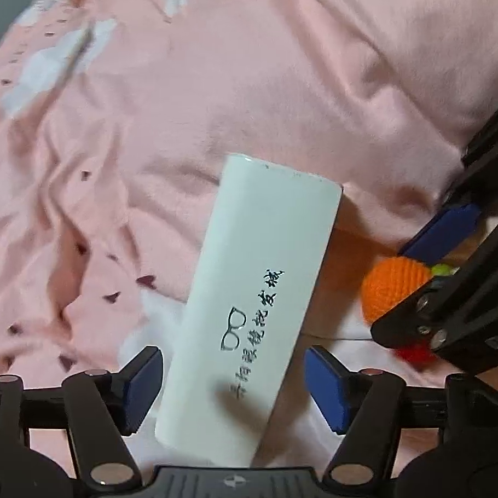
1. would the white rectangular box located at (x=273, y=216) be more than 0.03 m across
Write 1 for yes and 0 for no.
1
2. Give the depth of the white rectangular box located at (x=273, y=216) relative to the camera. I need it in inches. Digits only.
6.3
